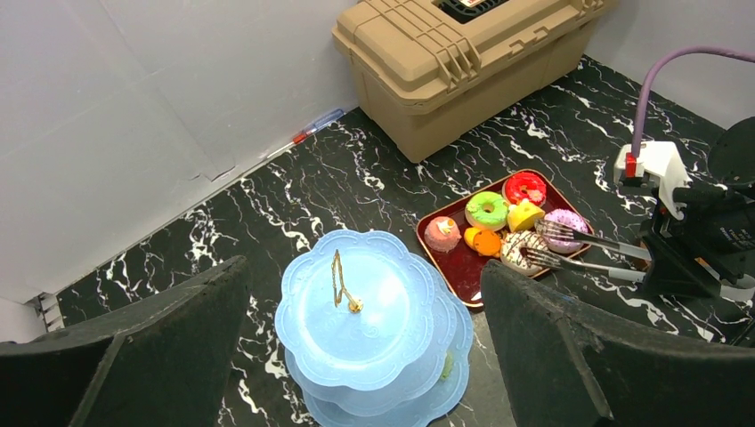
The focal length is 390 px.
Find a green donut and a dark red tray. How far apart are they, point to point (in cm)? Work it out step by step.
Green donut: at (486, 206), depth ≈ 62.3 cm
Dark red tray: at (459, 264), depth ≈ 59.8 cm
Gap across the image ≈ 10.3 cm
Depth gap = 62.3 - 59.8 = 2.5 cm
Straight-line distance = √(gap across the image² + depth gap²) = √(10.3² + 2.5²) = 10.6 cm
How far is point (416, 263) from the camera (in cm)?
38.0
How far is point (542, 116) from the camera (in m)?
0.732
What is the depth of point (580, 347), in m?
0.079
